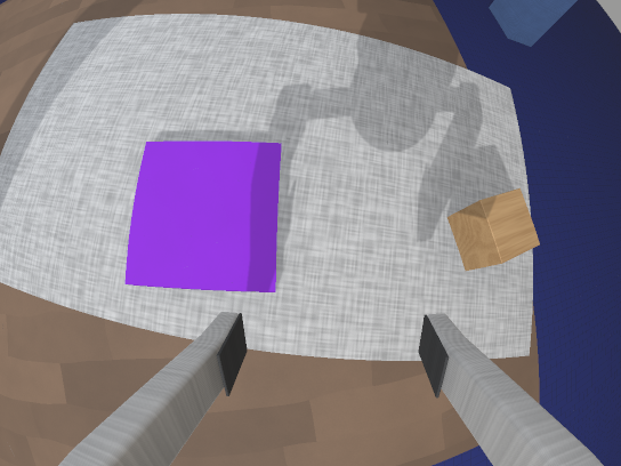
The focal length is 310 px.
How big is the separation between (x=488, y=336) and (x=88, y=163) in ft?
0.921

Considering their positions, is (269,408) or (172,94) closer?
(269,408)

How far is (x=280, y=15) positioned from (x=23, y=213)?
0.791 feet

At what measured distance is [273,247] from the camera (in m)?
0.156

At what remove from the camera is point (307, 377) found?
15.1 cm

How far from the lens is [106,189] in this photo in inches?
6.28

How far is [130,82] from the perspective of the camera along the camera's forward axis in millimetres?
177

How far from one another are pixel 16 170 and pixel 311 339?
242 millimetres

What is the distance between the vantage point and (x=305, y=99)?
187 mm

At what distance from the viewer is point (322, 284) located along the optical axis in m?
0.163

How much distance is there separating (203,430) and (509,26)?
6.176ft

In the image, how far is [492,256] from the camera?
146 mm

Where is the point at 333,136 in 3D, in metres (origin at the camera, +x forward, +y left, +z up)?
(0.183, -0.014, 0.060)

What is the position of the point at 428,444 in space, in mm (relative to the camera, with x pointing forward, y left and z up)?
(148, -70, -131)

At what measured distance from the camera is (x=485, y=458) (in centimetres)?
70.4
